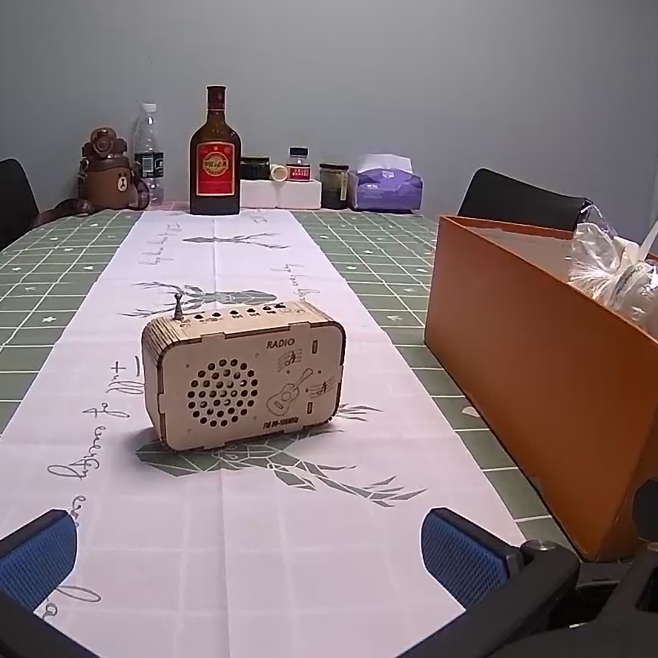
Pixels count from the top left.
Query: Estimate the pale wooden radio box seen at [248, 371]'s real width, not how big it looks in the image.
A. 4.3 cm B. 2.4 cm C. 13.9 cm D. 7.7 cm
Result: D. 7.7 cm
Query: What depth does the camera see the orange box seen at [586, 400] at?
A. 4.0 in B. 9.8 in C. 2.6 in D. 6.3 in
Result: B. 9.8 in
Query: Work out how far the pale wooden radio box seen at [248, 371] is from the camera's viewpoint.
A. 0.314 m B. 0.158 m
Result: A. 0.314 m
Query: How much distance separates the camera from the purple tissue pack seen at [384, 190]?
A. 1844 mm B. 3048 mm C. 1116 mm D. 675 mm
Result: C. 1116 mm
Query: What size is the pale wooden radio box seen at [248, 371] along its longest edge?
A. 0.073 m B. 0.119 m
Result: B. 0.119 m
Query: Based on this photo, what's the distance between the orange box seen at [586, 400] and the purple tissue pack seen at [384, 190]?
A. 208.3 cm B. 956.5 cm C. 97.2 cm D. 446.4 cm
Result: C. 97.2 cm
